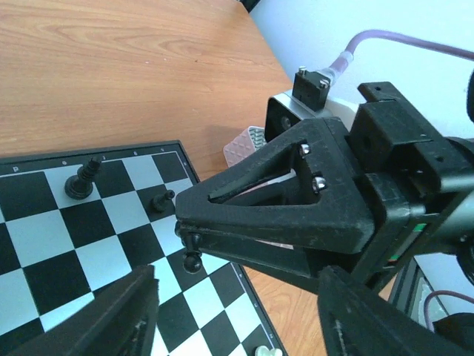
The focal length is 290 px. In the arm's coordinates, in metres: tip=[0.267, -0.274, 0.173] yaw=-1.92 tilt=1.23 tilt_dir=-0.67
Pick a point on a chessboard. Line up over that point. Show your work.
Chessboard: pixel (67, 248)
Where the gripper would land: (82, 346)
Offset right in the image ≈ -0.033 m
Offset up in the image ≈ 0.054 m
Image right, in the arm's axes = (cos(yaw), sin(yaw)) = (cos(-1.92), sin(-1.92)) = (-0.342, -0.940)
Image up, in the arm's axes = (-sin(yaw), cos(yaw)) = (0.940, -0.342)
Move = offset right × image right + offset up × image up = -0.033 × (-0.342, -0.940) + 0.054 × (0.940, -0.342) = (0.062, 0.013) m
Goal = tip + move = (0.267, -0.274) + (0.062, 0.013) = (0.329, -0.261) m
Distance to move = √(0.062² + 0.013²) = 0.063 m
Lined up before moving (within 0.02 m)? 0.063 ≥ 0.02, so no
